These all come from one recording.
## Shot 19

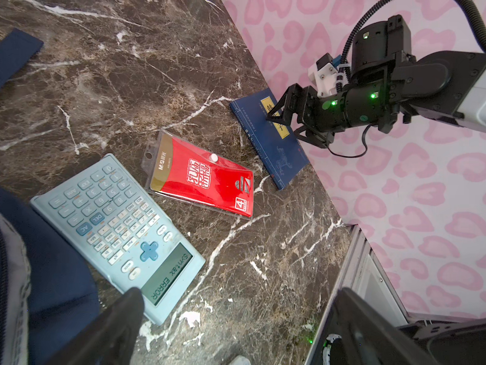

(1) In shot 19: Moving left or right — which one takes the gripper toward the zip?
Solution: left
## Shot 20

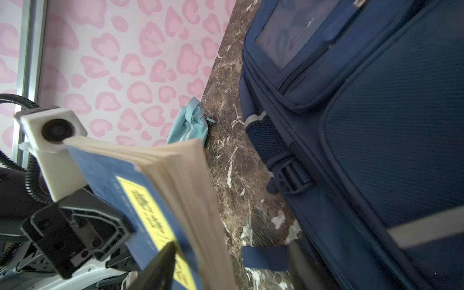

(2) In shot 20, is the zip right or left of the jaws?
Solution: right
